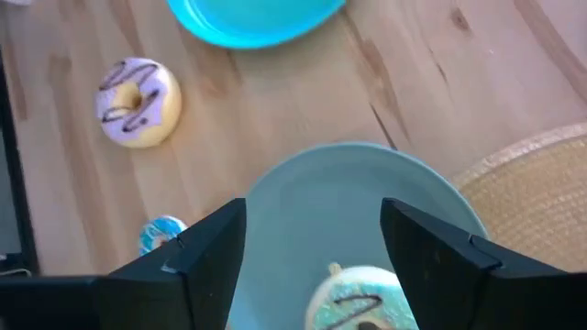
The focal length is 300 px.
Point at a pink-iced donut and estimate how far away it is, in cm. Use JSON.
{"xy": [139, 93], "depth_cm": 25.9}
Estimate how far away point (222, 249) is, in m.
0.08
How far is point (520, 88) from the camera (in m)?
0.20
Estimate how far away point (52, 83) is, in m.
0.33
